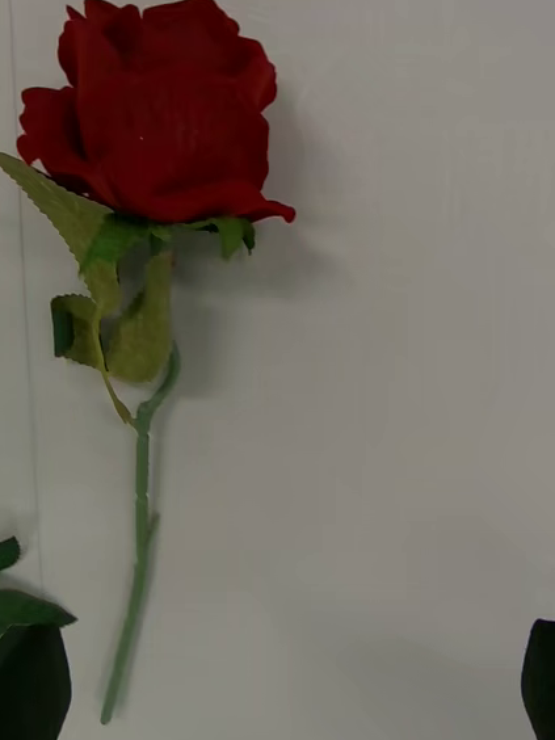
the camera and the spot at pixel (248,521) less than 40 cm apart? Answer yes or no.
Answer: Yes.
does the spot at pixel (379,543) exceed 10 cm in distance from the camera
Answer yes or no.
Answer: Yes.
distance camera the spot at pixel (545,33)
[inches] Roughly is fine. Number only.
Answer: 7
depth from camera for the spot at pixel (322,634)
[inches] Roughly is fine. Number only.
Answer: 9
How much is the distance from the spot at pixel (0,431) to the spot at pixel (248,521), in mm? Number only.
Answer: 124
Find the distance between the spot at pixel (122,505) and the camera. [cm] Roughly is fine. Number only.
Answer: 24
